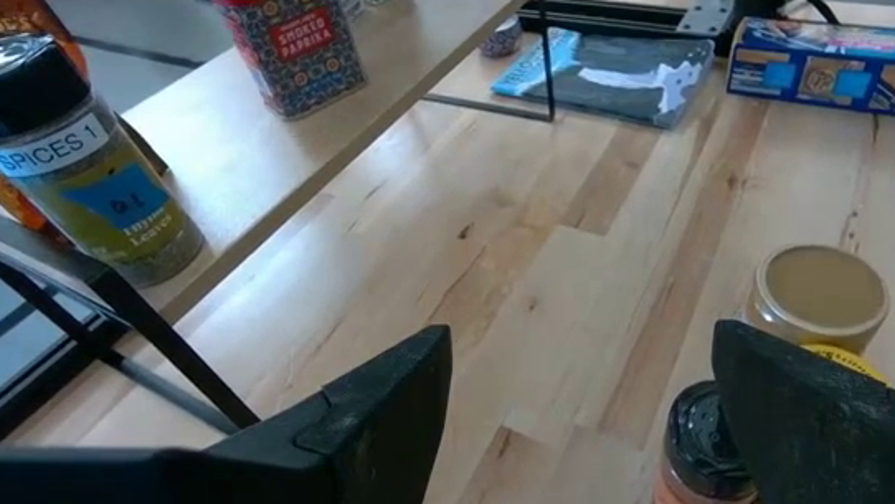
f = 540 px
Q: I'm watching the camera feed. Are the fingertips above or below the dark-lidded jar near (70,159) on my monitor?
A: below
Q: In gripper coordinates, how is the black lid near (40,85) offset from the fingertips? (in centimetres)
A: left 18.6, up 4.7, forward 10.2
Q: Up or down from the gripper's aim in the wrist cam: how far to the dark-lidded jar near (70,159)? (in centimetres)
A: up 2.0
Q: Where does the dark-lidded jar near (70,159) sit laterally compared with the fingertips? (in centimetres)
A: left 18.6
